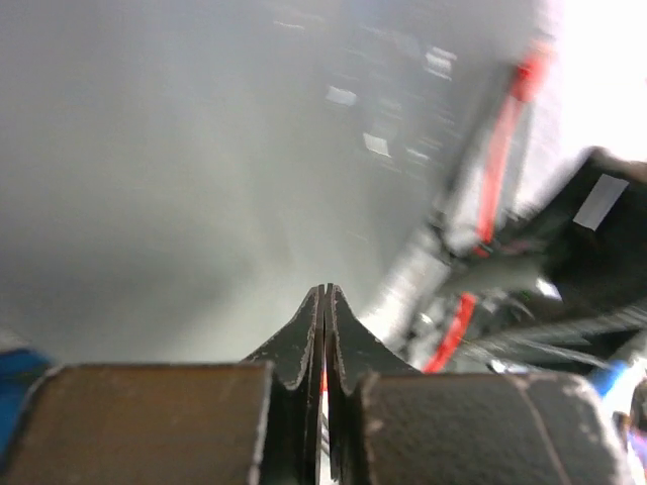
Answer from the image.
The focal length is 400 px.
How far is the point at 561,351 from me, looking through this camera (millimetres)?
219 millimetres.
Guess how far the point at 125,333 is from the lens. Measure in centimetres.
13.1 centimetres.
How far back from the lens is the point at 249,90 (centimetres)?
15.3 centimetres.
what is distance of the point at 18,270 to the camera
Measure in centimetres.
10.8 centimetres.
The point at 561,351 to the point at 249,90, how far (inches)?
8.3 inches.
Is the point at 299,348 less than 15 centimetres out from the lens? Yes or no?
Yes.
